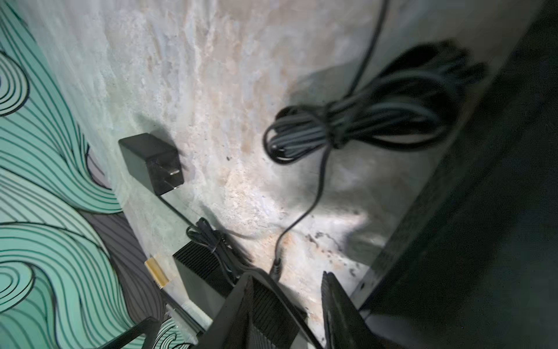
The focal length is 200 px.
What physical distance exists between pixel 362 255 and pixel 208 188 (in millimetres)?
123

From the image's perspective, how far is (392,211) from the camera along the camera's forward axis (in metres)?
0.078

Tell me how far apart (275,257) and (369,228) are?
0.240ft

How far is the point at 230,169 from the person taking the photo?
132 millimetres

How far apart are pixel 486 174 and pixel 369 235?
0.152ft

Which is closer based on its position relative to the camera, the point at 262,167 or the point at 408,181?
the point at 408,181

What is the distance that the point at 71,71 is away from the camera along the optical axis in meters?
0.260

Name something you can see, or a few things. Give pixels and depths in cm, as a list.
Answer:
- loose barrel plug (275,266): 13.2 cm

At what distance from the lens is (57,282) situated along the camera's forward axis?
1.262 ft

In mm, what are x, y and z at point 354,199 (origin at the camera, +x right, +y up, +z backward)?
(30, -12, -86)

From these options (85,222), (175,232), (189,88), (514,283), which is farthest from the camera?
(85,222)

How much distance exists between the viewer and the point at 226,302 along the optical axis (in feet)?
0.238

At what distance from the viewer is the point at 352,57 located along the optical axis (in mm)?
66

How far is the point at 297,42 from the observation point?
75 millimetres

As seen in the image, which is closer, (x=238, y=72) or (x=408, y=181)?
(x=408, y=181)

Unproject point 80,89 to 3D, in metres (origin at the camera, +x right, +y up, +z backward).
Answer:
(-0.280, 0.104, -0.265)

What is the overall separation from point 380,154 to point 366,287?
0.064 metres

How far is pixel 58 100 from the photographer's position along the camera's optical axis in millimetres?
365
